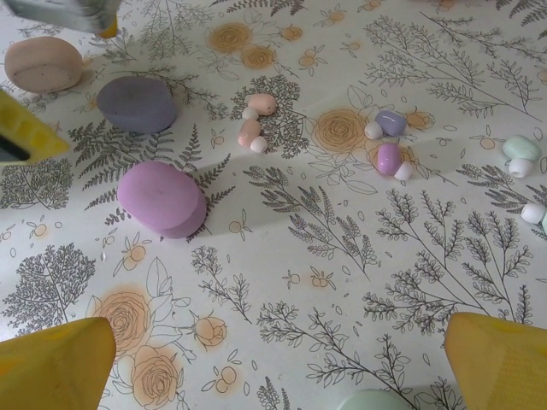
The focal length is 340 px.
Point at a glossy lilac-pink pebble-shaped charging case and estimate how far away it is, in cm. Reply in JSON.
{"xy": [160, 196], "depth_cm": 20.6}
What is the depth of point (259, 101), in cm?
24.9
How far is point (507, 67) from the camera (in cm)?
25.0
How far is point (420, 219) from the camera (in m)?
0.21
